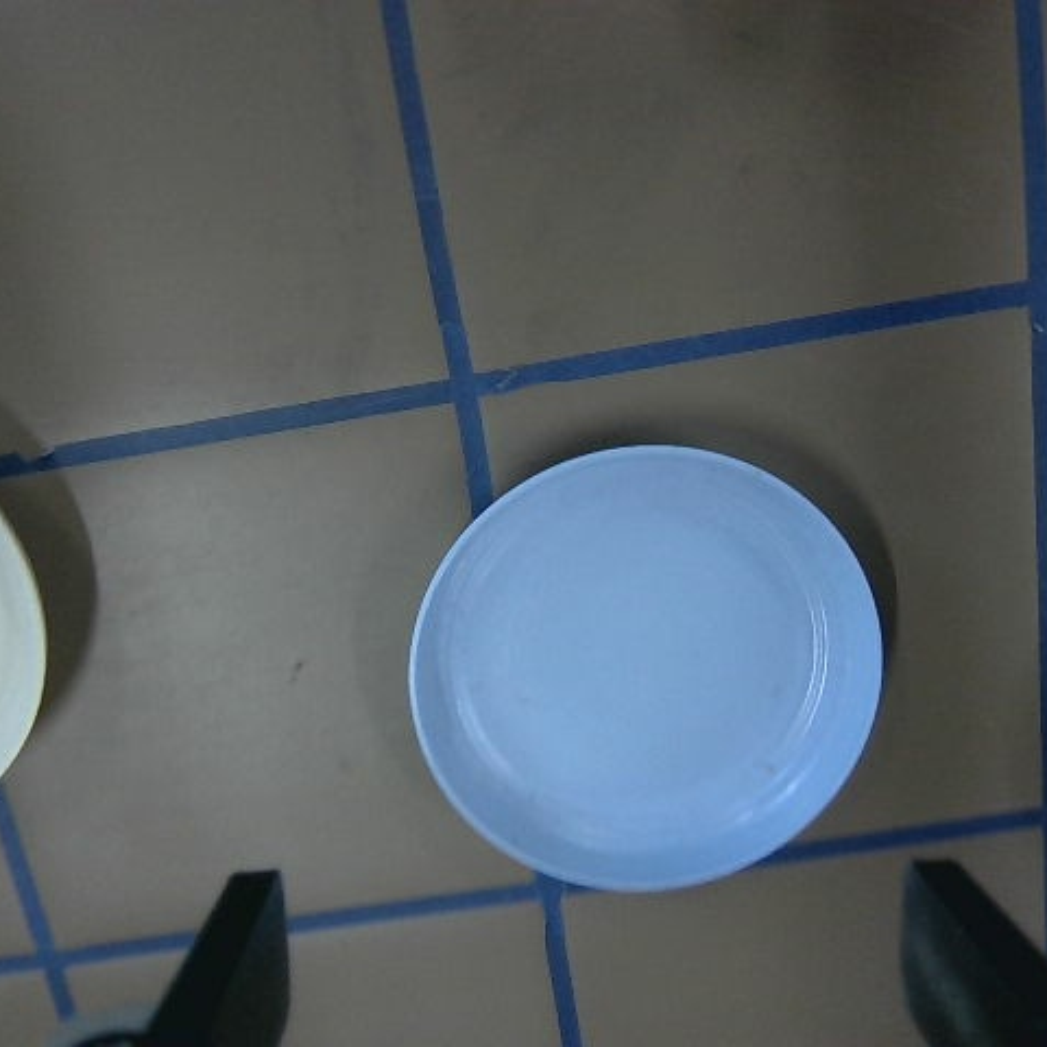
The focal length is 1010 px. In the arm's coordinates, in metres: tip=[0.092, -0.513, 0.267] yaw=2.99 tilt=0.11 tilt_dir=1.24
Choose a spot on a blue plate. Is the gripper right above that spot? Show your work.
Blue plate: at (646, 644)
Spot straight below the gripper: (555, 530)
Offset right in the image: about 0.040 m
Offset up in the image: about -0.054 m
Image right, in the arm's axes = (cos(yaw), sin(yaw)) = (cos(2.99), sin(2.99)) = (-0.989, 0.151)
Image up, in the arm's axes = (-sin(yaw), cos(yaw)) = (-0.151, -0.989)
Move = offset right * image right + offset up * image up = 0.040 * (-0.989, 0.151) + (-0.054) * (-0.151, -0.989) = (-0.031, 0.059) m
Target = tip + move = (0.092, -0.513) + (-0.031, 0.059) = (0.061, -0.454) m
Length of the move = sqrt((-0.031)^2 + 0.059^2) = 0.067 m
Lined up (within 0.02 m)? 0.067 >= 0.02, so no
